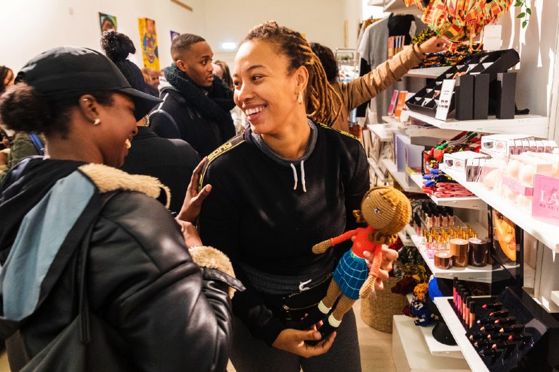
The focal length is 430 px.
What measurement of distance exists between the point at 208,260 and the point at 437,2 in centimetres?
151

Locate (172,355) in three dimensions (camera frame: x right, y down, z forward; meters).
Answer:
(-0.19, 0.30, 0.77)

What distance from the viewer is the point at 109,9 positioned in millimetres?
6659

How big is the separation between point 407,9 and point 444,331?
223 cm

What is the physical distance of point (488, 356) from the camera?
151 centimetres

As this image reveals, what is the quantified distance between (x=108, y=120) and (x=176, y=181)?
81 centimetres

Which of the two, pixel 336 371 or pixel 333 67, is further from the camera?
pixel 333 67

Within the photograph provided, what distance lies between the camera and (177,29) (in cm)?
970

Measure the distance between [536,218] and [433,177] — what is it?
91cm

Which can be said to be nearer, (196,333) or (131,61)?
(196,333)

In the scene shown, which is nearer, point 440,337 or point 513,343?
point 513,343

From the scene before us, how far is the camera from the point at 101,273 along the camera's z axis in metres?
0.76

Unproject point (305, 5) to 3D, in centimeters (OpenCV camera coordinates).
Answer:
(70, -478, 1117)

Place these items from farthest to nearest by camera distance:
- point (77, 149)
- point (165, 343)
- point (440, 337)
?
point (440, 337) > point (77, 149) > point (165, 343)

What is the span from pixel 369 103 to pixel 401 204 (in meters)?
3.90

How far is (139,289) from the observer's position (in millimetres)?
747

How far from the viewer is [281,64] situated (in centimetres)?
127

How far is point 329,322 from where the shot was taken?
129 centimetres

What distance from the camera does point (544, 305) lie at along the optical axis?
1751 mm

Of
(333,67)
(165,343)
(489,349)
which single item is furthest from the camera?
(333,67)

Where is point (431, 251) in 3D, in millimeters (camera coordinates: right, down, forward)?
(800, 344, 2232)

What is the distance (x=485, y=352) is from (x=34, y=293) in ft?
4.79

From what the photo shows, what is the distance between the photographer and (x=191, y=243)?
1084 millimetres
